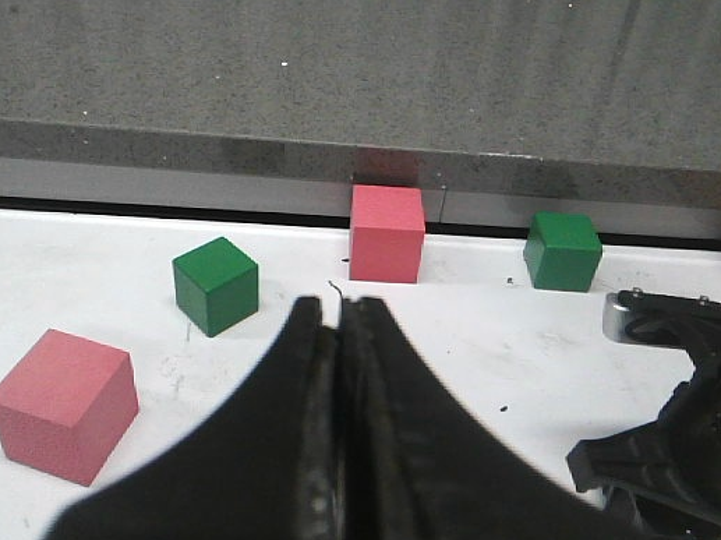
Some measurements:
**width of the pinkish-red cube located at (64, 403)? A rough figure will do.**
8 cm

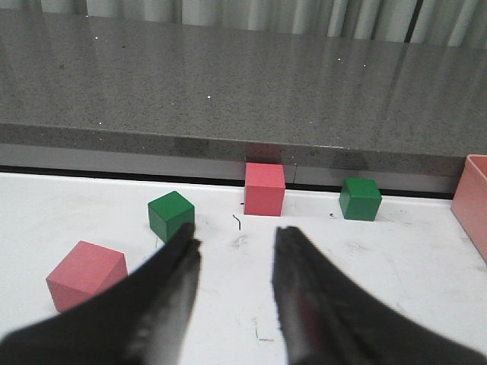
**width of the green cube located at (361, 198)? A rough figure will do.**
7 cm

